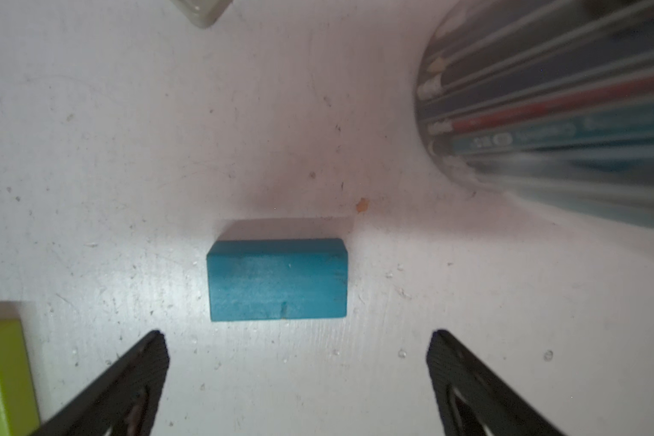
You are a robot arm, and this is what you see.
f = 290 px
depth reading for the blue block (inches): 4.8
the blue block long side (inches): 2.3
